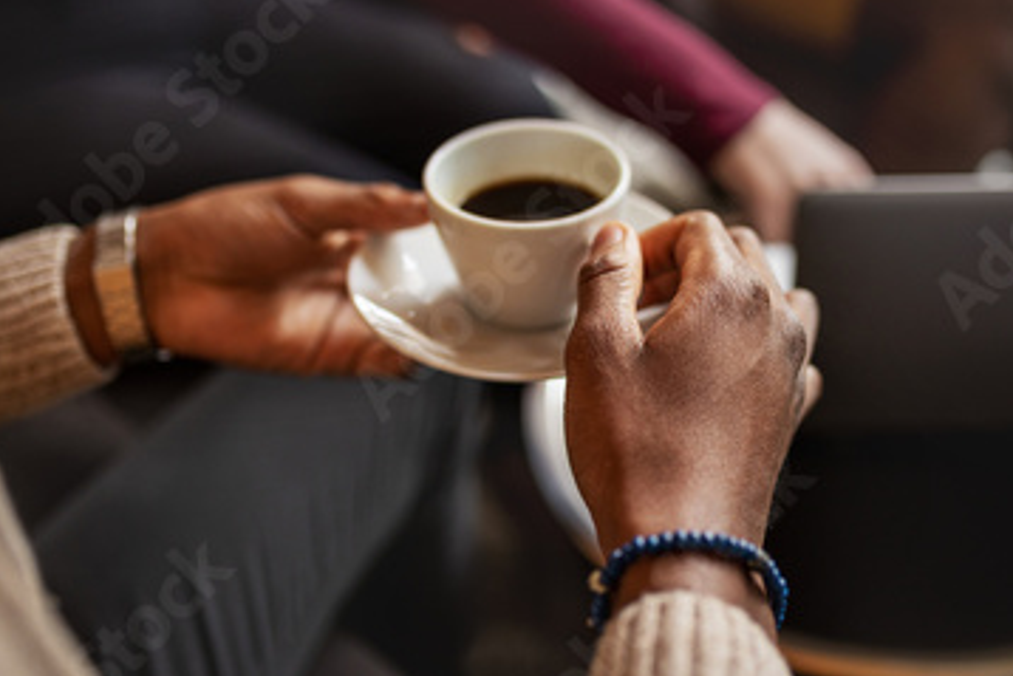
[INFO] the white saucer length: 133 mm
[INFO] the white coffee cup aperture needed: 84 mm
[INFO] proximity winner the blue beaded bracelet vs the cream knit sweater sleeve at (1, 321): the blue beaded bracelet
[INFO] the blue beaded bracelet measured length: 59 mm
